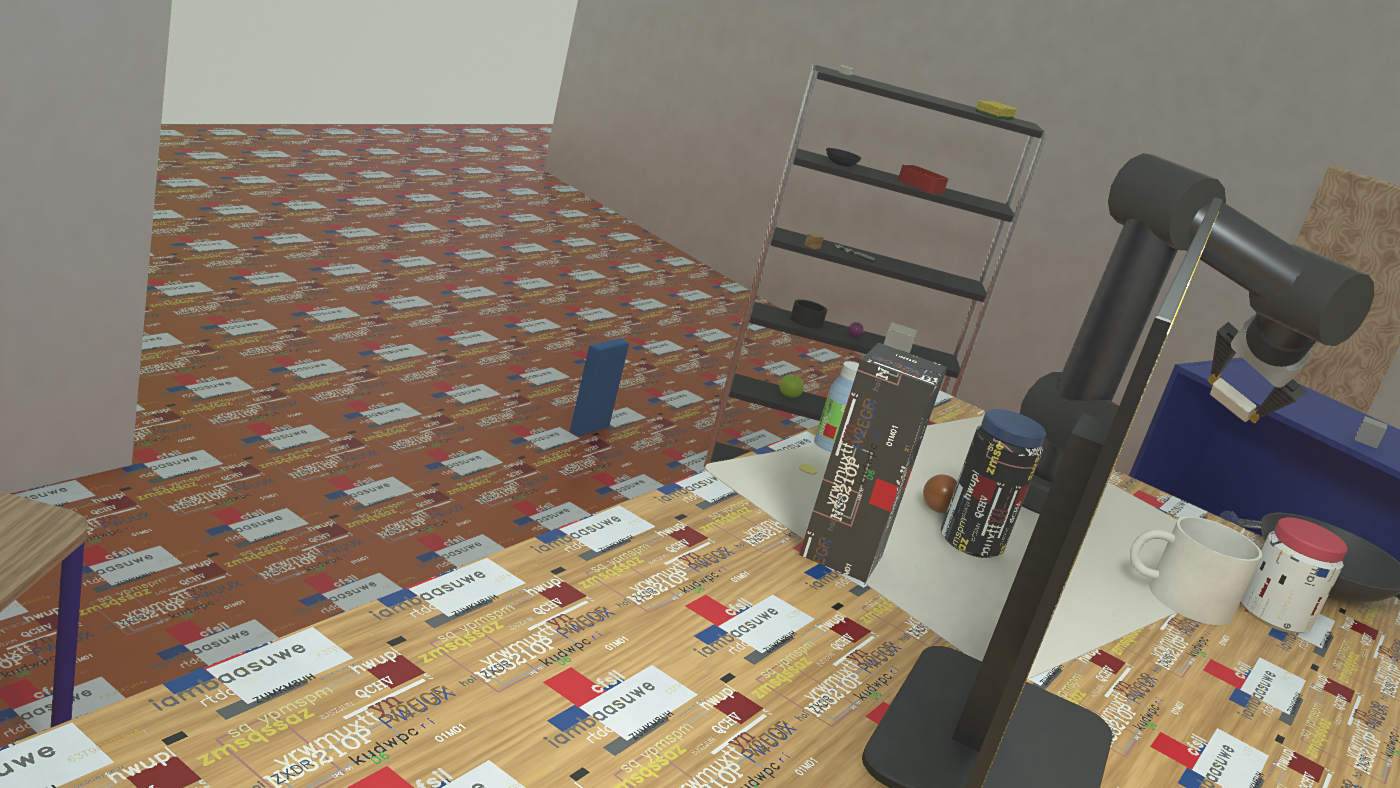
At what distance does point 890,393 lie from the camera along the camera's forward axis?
3.753 ft

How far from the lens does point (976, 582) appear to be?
4.142 ft

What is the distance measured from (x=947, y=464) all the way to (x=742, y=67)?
156.56 inches

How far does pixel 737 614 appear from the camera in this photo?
3.594 feet

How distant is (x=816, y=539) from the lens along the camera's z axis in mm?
1210

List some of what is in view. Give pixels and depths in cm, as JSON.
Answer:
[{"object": "jar", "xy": [1294, 575], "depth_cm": 131.0}, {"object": "box", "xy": [871, 460], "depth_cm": 116.8}]

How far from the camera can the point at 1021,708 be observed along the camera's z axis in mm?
1049

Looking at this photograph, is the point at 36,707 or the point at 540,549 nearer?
the point at 540,549

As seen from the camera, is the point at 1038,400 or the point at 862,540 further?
the point at 1038,400

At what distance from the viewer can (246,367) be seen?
342.5cm

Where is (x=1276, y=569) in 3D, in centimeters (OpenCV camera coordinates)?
(60.8, 18.5, 132.2)

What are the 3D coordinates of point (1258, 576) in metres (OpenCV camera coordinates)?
(0.598, 0.195, 1.343)

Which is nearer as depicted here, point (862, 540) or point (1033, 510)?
point (862, 540)

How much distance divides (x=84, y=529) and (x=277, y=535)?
3.112 feet

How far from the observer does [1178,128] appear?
383.4cm

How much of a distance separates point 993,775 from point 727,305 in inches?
162.24

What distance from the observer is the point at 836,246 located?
11.144 ft

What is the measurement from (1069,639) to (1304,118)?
2.90 m
